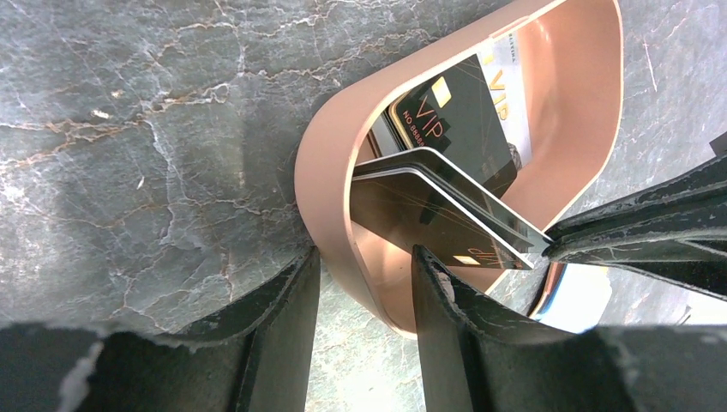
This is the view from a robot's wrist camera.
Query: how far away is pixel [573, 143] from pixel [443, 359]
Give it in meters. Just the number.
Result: 0.196
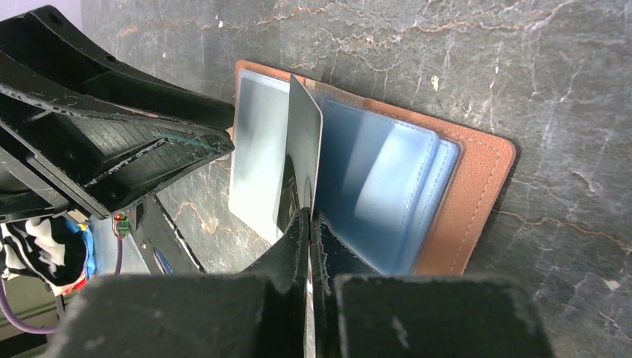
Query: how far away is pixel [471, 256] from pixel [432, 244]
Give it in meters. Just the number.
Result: 0.014
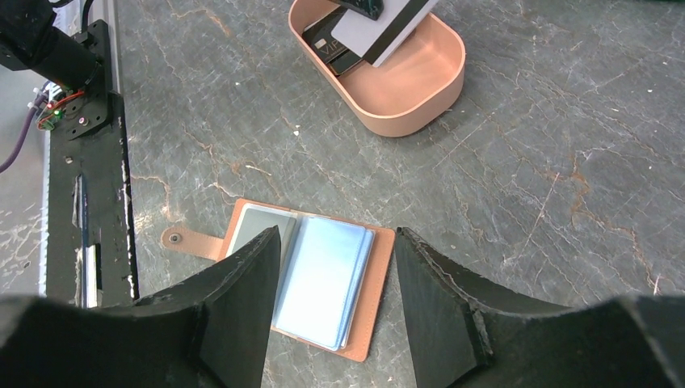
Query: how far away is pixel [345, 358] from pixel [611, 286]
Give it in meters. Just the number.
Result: 0.193
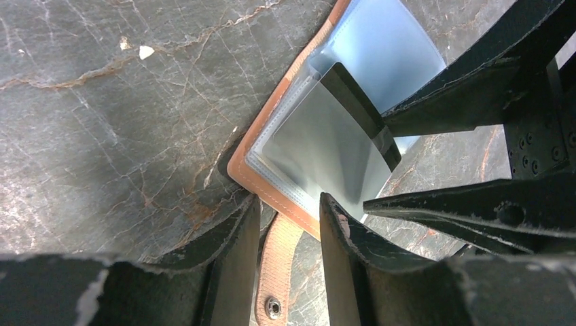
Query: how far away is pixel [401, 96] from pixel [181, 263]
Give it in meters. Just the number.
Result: 0.176
